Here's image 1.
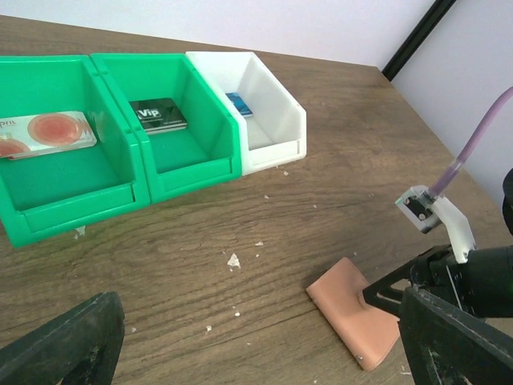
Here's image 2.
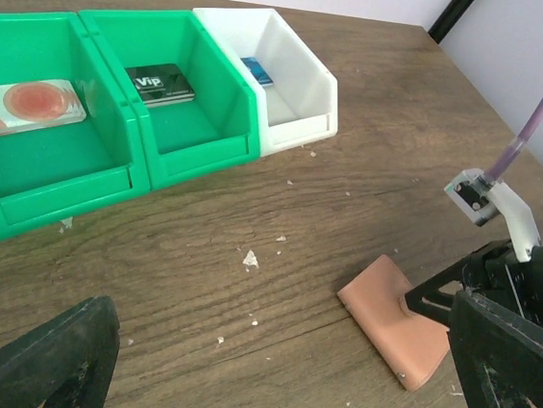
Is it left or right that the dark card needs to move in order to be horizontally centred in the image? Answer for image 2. Right.
